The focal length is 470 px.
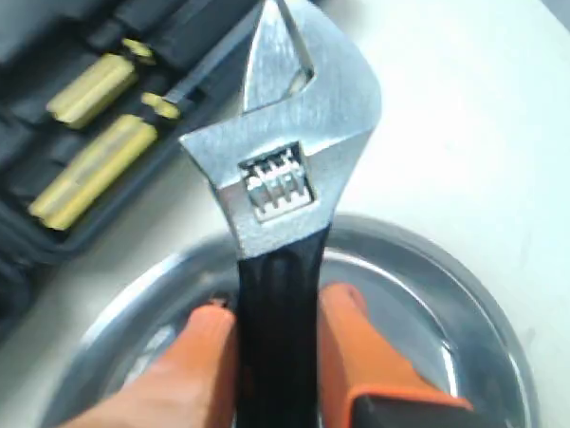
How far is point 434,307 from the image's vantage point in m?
0.27

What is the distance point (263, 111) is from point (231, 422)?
73 mm

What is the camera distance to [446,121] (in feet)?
0.96

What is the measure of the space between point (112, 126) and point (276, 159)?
15.3 centimetres

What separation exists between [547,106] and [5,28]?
0.32m

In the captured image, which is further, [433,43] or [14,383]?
[433,43]

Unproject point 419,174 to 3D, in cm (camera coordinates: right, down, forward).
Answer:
(8.2, -2.4, 28.5)

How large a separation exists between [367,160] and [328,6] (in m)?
0.10

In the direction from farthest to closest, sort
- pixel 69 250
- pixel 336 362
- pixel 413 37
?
1. pixel 413 37
2. pixel 69 250
3. pixel 336 362

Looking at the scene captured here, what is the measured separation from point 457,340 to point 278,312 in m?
0.19

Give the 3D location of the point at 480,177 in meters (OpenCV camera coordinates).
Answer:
(0.123, -0.023, 0.295)

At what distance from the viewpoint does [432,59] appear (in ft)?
0.97

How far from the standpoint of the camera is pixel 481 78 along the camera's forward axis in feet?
1.00

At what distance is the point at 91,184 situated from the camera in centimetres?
22.0

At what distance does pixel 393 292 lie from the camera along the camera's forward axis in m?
0.27

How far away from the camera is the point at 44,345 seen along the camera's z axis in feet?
0.73

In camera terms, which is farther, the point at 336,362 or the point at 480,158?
the point at 480,158

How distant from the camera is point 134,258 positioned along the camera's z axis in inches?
9.34

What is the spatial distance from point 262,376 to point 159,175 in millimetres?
159

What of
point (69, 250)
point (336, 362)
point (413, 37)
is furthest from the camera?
point (413, 37)

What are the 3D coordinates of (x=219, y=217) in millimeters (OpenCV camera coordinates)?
(-35, 2, 249)

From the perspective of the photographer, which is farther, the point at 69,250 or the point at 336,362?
the point at 69,250

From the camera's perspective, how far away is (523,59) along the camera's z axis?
314 millimetres
